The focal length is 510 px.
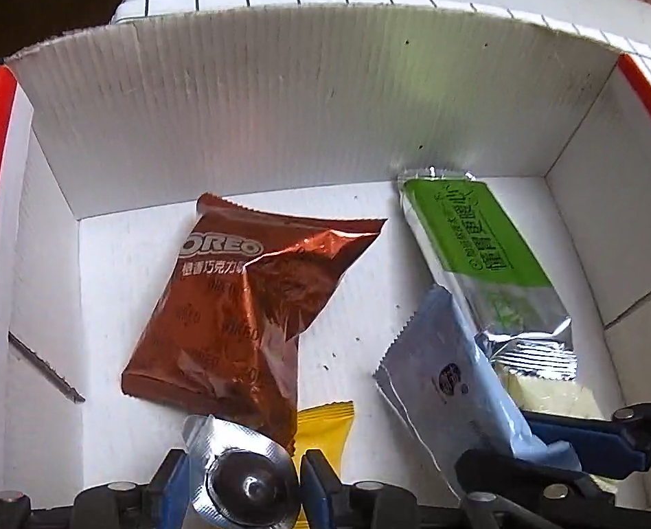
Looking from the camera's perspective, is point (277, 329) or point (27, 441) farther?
point (277, 329)

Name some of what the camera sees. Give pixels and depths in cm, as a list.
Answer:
- brown Oreo packet [249,308]: 17.0 cm
- yellow packet [325,431]: 18.5 cm
- round silver foil snack [249,489]: 14.2 cm

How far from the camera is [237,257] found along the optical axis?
0.18 m

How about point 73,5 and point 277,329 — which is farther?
point 73,5

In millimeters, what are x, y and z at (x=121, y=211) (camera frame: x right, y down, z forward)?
(-101, -29, 243)

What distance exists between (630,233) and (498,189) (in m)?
0.08

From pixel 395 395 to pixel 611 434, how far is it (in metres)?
0.09

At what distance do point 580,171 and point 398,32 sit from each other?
0.13 meters

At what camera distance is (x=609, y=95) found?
8.80 inches

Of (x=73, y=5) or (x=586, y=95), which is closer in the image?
(x=586, y=95)

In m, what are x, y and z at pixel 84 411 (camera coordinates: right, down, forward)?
(-0.102, 0.062, 0.196)

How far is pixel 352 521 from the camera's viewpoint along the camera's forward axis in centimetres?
9.7

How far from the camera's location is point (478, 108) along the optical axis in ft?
0.78

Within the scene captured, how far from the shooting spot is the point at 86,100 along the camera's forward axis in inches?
7.21

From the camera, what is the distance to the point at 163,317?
185 mm

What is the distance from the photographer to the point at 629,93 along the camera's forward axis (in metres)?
0.21

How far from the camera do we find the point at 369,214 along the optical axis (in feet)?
0.86

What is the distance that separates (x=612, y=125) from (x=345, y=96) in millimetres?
137
